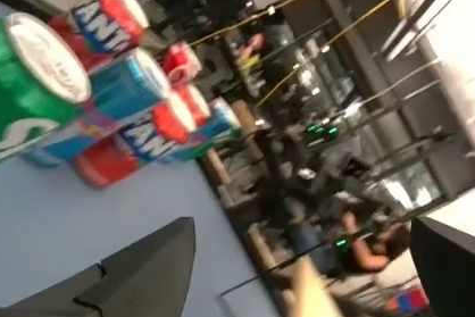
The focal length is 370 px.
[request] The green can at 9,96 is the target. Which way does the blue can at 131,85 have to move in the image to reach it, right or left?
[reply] left
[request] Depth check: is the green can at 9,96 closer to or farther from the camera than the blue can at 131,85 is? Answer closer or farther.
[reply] closer
